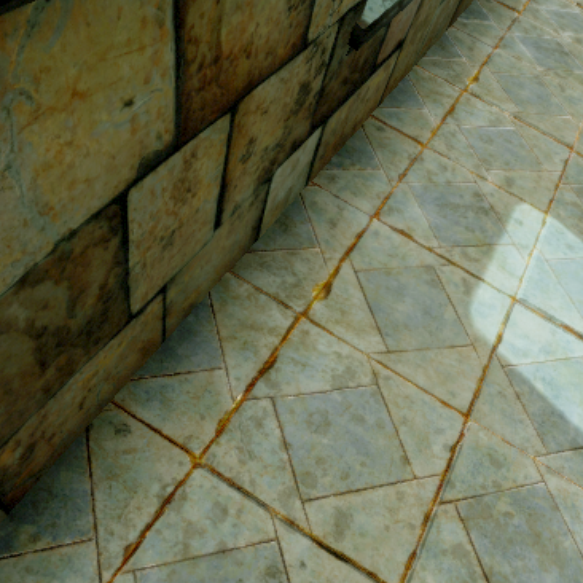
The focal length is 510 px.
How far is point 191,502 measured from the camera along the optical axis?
1995 mm

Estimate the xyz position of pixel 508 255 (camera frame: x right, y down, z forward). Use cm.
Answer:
(139, -22, 328)

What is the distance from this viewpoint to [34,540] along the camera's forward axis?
1806 mm

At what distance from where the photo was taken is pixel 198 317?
250 cm

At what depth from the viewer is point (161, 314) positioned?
2.17m

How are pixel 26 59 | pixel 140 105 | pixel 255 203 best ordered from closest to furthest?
pixel 26 59 < pixel 140 105 < pixel 255 203

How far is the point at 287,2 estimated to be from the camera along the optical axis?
171 cm

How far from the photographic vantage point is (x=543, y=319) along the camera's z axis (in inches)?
119

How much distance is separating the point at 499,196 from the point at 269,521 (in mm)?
2727

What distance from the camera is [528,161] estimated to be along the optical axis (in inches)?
155

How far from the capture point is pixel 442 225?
330 cm

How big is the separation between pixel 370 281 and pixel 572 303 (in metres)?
1.31

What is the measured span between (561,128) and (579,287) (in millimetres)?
1726

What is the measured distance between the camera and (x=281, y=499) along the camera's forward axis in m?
2.09

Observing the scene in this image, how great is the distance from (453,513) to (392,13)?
2397 mm

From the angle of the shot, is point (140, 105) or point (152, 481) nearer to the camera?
point (140, 105)

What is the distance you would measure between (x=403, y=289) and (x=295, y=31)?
1.52 meters

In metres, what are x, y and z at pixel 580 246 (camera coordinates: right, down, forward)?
(1.96, -0.29, 3.46)

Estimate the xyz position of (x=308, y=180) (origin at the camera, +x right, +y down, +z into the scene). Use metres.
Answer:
(0.10, -0.67, 3.21)

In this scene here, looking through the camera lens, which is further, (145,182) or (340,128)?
(340,128)

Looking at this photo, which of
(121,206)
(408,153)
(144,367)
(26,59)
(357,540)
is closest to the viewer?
(26,59)

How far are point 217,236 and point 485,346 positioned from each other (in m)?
1.59

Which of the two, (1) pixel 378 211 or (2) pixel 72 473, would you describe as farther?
(1) pixel 378 211
